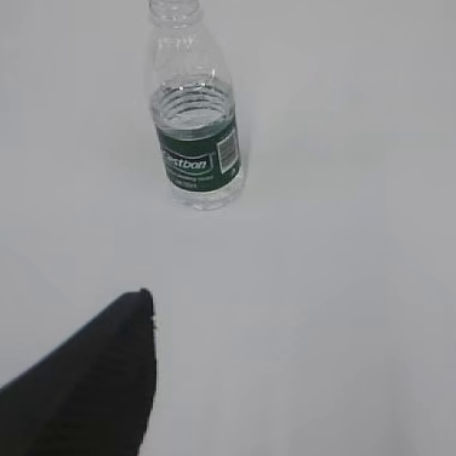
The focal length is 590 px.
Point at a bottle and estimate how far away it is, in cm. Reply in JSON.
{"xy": [191, 83], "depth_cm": 39.0}
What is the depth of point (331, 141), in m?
0.518
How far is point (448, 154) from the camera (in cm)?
50.7
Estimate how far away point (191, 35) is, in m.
0.377
